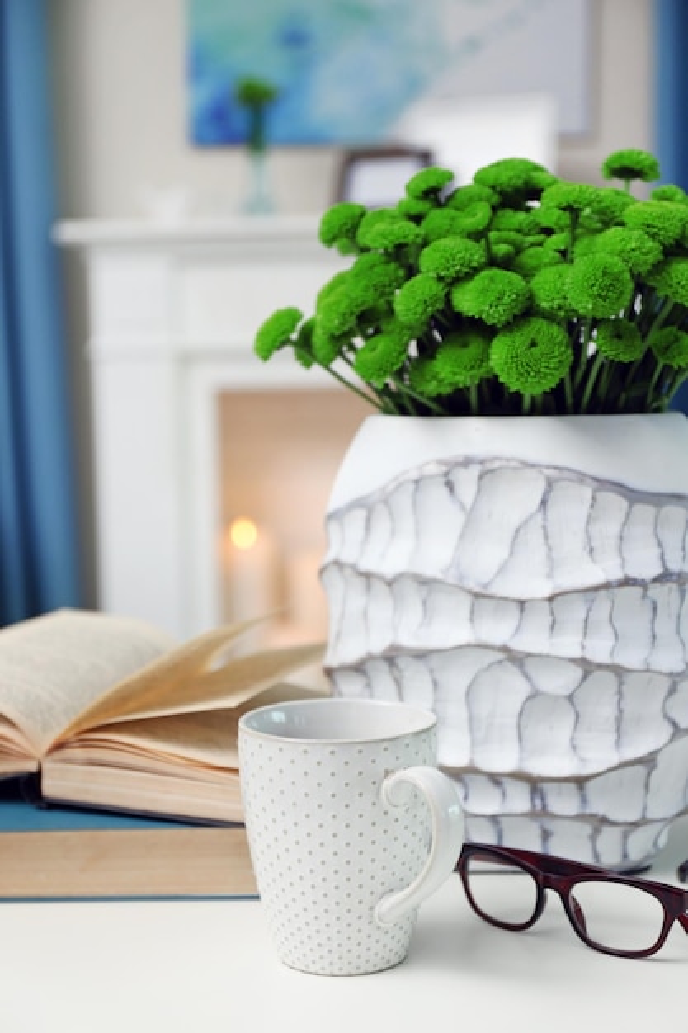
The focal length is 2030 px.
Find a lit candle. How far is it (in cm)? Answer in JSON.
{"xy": [248, 571], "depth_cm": 287.7}
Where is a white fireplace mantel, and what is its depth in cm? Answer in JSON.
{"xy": [177, 385], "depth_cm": 278.7}
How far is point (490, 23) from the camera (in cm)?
282.6
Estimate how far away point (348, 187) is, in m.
2.759
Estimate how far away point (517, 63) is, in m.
2.822
